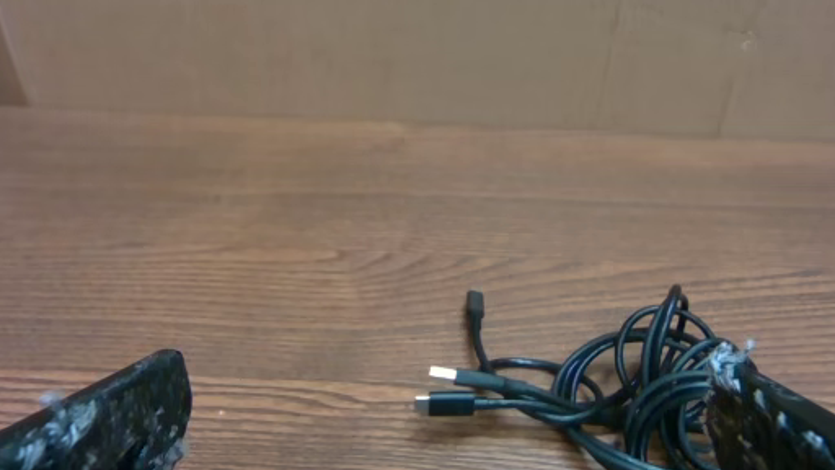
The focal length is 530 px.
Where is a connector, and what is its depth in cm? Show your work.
Position in the image: (450, 403)
Opposite edges: (415, 403), (473, 403)
Size in pixels = 473 − 415 = 58 px
Actual size ≈ 2.8 cm
Distance from the camera = focal length × actual size / size in pixels = 530 × 2.8 / 58 = 25.6 cm
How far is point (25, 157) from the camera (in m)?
0.51
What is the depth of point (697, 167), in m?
0.55
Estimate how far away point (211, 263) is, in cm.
38.2
